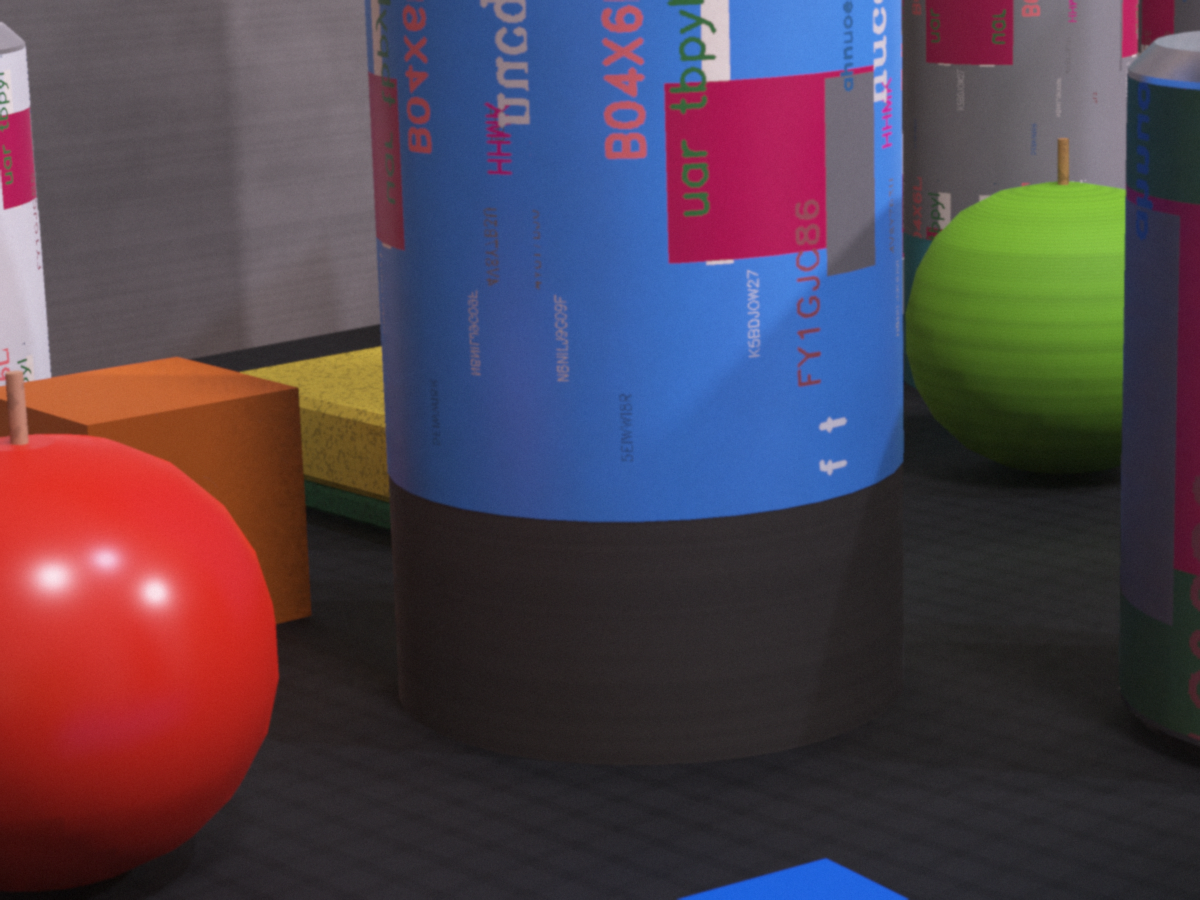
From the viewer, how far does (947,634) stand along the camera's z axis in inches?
19.38

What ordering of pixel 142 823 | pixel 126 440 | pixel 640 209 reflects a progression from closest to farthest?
1. pixel 142 823
2. pixel 640 209
3. pixel 126 440

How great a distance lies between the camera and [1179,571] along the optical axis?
415 millimetres

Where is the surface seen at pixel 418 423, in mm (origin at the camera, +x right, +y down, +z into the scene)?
(-29, -4, 436)

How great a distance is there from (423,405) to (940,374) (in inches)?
7.48

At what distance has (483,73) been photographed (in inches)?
16.15

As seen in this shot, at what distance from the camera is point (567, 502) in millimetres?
421

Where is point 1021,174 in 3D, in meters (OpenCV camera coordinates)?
(0.105, -0.069, 0.674)

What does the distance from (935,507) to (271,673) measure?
233 mm

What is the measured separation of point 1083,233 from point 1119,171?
0.111 m

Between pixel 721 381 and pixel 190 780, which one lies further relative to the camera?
pixel 721 381

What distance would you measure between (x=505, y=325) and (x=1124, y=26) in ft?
1.017

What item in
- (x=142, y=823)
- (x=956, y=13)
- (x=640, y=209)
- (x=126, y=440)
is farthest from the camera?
(x=956, y=13)

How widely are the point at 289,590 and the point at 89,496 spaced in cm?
14.8

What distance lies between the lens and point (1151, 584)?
0.423 metres

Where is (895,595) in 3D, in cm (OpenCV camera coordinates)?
(4.9, 2.4, 45.2)

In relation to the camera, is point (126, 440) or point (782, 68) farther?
point (126, 440)

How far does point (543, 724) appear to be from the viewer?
43.1 cm

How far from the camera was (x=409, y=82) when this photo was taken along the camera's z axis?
1.384ft

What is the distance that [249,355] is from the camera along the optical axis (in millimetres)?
779

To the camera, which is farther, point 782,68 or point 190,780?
point 782,68

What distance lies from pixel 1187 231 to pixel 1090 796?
86mm

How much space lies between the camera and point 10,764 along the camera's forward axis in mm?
354
